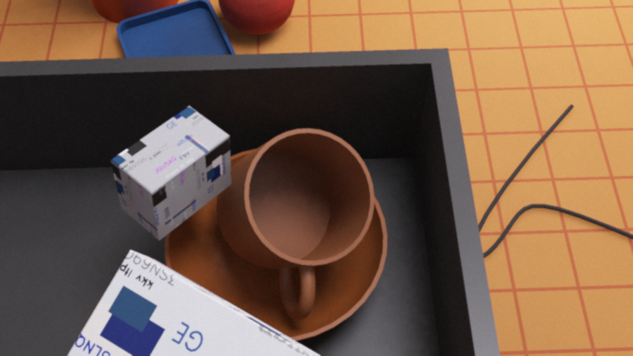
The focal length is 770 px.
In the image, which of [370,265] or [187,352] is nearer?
[187,352]

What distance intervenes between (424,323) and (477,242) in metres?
0.119

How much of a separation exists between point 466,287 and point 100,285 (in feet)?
0.930

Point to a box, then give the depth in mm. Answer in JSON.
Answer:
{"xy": [173, 171], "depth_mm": 470}

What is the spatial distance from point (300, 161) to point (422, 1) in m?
0.251

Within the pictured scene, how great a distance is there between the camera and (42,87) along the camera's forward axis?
21.64 inches

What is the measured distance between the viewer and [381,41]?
0.716 metres

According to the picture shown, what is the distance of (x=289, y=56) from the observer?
546 millimetres

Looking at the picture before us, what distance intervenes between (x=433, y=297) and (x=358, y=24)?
0.289 m

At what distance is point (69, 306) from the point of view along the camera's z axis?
0.568m

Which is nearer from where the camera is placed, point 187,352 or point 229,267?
point 187,352

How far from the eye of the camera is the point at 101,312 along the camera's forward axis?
41.1 cm

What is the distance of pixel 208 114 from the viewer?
0.582m

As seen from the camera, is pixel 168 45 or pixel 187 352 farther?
pixel 168 45

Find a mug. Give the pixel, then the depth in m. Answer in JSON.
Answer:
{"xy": [297, 208], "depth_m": 0.582}

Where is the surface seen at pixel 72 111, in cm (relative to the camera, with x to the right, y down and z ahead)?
(-18.3, -5.0, 57.4)

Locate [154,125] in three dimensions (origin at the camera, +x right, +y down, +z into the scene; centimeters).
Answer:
(-12.5, -4.1, 59.1)

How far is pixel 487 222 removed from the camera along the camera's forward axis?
608 millimetres

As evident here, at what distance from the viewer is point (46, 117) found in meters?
0.579
